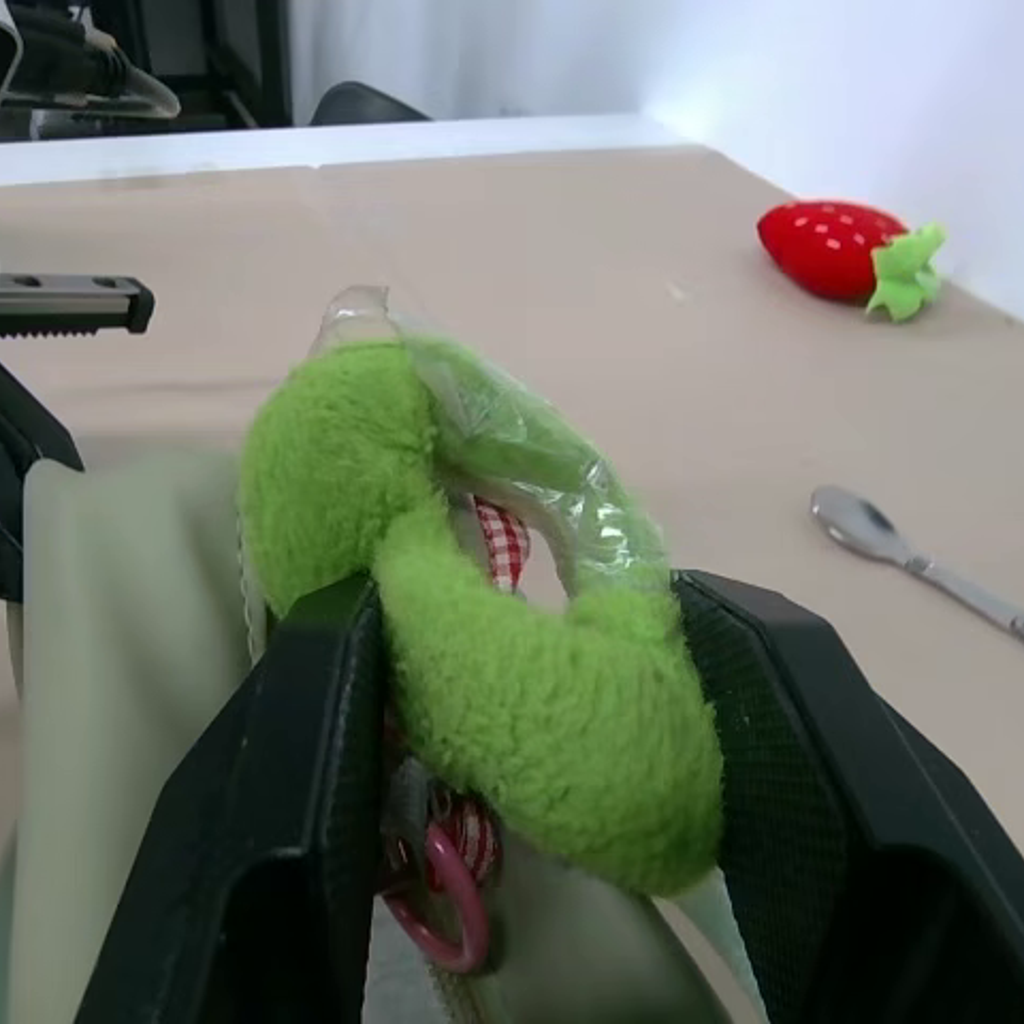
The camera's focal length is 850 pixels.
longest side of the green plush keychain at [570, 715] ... 6 cm
